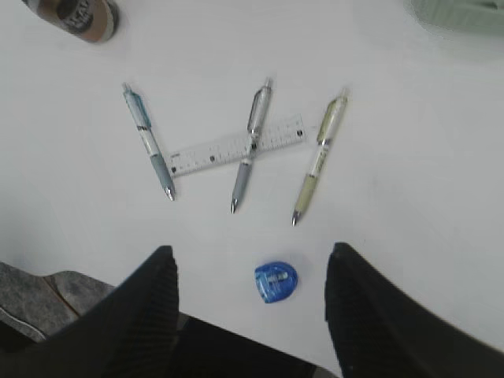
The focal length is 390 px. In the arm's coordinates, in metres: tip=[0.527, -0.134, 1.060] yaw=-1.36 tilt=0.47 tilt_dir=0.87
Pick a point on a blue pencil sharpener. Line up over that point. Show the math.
Blue pencil sharpener: pixel (276, 277)
Going straight down, the gripper lands at: (326, 182)
Gap right in the image ≈ -0.045 m
Gap up in the image ≈ -0.093 m
Image right, in the arm's axes = (cos(yaw), sin(yaw)) = (cos(-1.36), sin(-1.36)) = (0.209, -0.978)
Image up, in the arm's axes = (-sin(yaw), cos(yaw)) = (0.978, 0.209)
Move = gap right × image right + gap up × image up = -0.045 × (0.209, -0.978) + (-0.093) × (0.978, 0.209) = (-0.100, 0.025) m
Target = tip + move = (0.527, -0.134) + (-0.100, 0.025) = (0.427, -0.109) m
Length of the move = √((-0.100)² + 0.025²) = 0.103 m
Already lined up (within 0.02 m)? 0.103 ≥ 0.02, so no
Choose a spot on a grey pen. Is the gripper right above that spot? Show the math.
Grey pen: pixel (134, 100)
Going straight down, the gripper lands at: (326, 182)
Gap right in the image ≈ -0.215 m
Gap up in the image ≈ 0.088 m
Image right, in the arm's axes = (cos(yaw), sin(yaw)) = (cos(-1.36), sin(-1.36)) = (0.209, -0.978)
Image up, in the arm's axes = (-sin(yaw), cos(yaw)) = (0.978, 0.209)
Move = gap right × image right + gap up × image up = -0.215 × (0.209, -0.978) + 0.088 × (0.978, 0.209) = (0.041, 0.229) m
Target = tip + move = (0.527, -0.134) + (0.041, 0.229) = (0.568, 0.095) m
Length of the move = √(0.041² + 0.229²) = 0.233 m
Lined up (within 0.02 m)? 0.233 ≥ 0.02, so no
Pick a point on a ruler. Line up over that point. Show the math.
Ruler: pixel (286, 133)
Going straight down, the gripper lands at: (326, 182)
Gap right in the image ≈ -0.042 m
Gap up in the image ≈ 0.049 m
Image right, in the arm's axes = (cos(yaw), sin(yaw)) = (cos(-1.36), sin(-1.36)) = (0.209, -0.978)
Image up, in the arm's axes = (-sin(yaw), cos(yaw)) = (0.978, 0.209)
Move = gap right × image right + gap up × image up = -0.042 × (0.209, -0.978) + 0.049 × (0.978, 0.209) = (0.039, 0.051) m
Target = tip + move = (0.527, -0.134) + (0.039, 0.051) = (0.566, -0.083) m
Length of the move = √(0.039² + 0.051²) = 0.064 m
Already lined up (within 0.02 m)? 0.064 ≥ 0.02, so no
